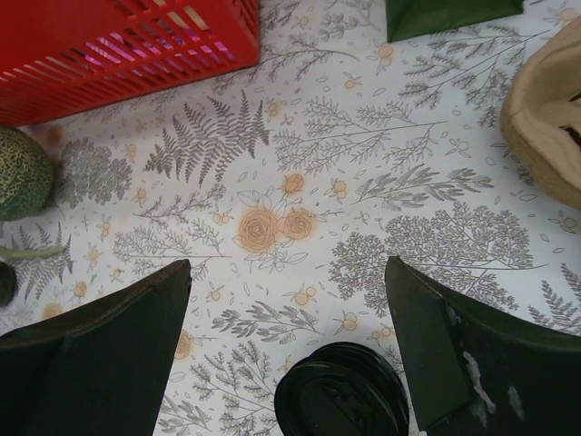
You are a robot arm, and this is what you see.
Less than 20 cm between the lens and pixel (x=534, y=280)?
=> no
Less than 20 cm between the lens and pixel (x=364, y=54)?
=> no
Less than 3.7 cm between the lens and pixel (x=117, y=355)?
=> no
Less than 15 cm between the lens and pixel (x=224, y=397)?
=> no
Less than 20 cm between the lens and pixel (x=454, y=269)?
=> no
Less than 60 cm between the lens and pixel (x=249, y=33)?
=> yes
